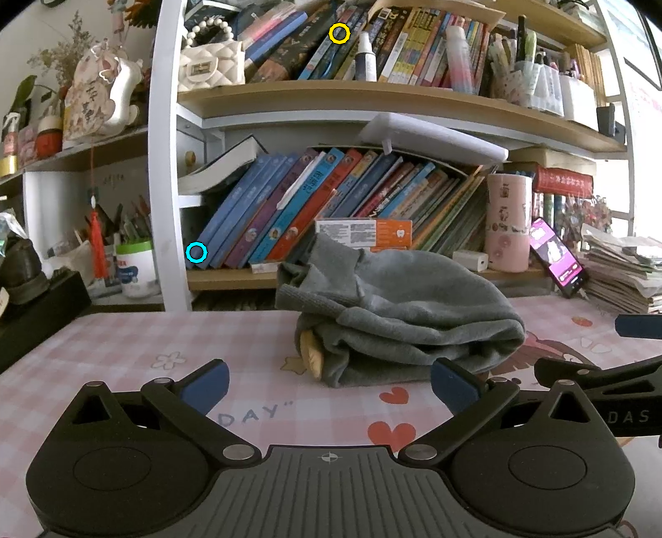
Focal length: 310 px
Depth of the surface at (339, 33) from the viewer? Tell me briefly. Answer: It's roughly 434 millimeters from the lens.
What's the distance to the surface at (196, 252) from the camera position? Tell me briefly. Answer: Around 499 millimeters.
